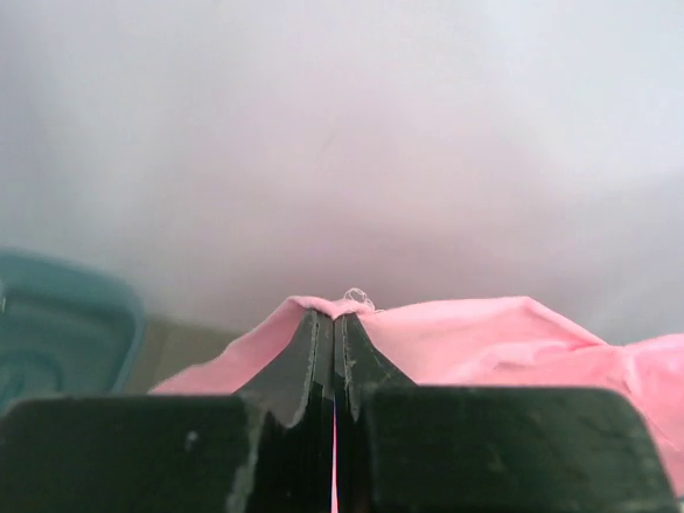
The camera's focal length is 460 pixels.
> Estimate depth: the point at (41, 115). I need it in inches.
About 17 in
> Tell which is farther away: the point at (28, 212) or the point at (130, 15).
The point at (28, 212)
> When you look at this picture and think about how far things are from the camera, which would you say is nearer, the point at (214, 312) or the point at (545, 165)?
The point at (545, 165)
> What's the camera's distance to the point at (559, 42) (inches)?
About 15 in
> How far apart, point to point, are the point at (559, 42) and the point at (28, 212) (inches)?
About 22 in
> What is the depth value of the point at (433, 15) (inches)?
About 14 in
